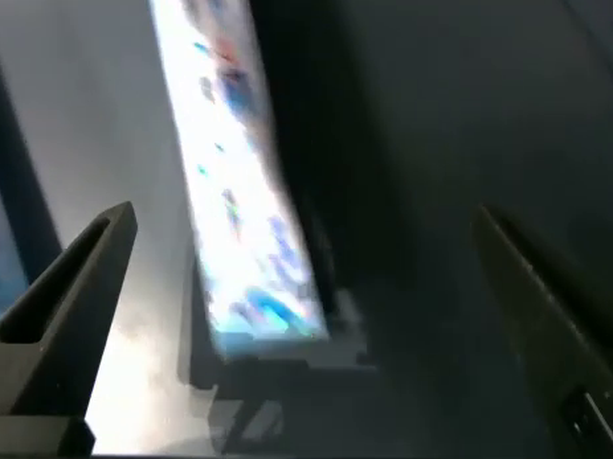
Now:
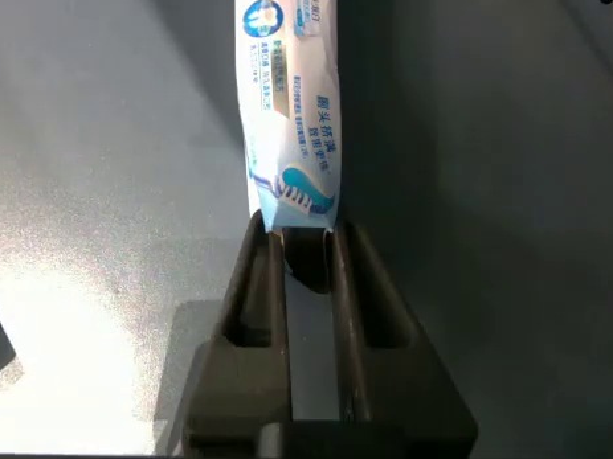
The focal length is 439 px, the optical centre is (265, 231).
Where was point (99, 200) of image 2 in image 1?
[155, 174]
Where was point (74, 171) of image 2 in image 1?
[139, 150]
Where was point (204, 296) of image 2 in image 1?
hidden
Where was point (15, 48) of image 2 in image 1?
[107, 53]
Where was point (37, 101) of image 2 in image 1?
[118, 94]
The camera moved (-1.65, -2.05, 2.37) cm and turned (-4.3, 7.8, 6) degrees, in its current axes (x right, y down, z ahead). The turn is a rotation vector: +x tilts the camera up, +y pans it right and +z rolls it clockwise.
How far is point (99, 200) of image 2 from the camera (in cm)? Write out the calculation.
Same point in image 1: (155, 174)
Lens distortion: small
Corrected for the turn = (155, 174) rotated by (4.3, -7.8, -6) degrees = (80, 152)
Parallax in y = 152 - 200 = -48 px
Pixels from centre = 152 - 231 = -79 px
Depth = (focal length * move down - pixels from centre * move ahead) / parallax = (439 * (-2.05) - (-79) * 2.37) / (-48) = (-899.95 - (-187.23)) / (-48) = -712.72 / (-48) = 14.8 cm
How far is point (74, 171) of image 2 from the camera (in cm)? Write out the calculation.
Same point in image 1: (139, 150)
Lens distortion: small
Corrected for the turn = (139, 150) rotated by (4.3, -7.8, -6) degrees = (58, 128)
Parallax in y = 128 - 171 = -43 px
Pixels from centre = 128 - 231 = -103 px
Depth = (focal length * move down - pixels from centre * move ahead) / parallax = (439 * (-2.05) - (-103) * 2.37) / (-43) = (-899.95 - (-244.11)) / (-43) = -655.84 / (-43) = 15.3 cm
